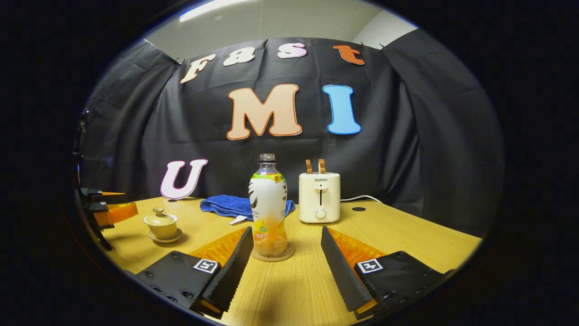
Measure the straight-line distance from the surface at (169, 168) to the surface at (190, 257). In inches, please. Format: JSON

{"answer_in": 35.8}

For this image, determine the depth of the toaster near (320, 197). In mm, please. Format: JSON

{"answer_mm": 410}

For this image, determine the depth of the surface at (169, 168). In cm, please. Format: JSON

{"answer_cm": 66.9}

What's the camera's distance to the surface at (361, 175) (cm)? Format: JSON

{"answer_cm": 64.4}

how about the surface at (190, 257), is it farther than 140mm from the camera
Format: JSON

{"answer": false}

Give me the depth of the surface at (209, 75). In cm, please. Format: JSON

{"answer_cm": 65.0}

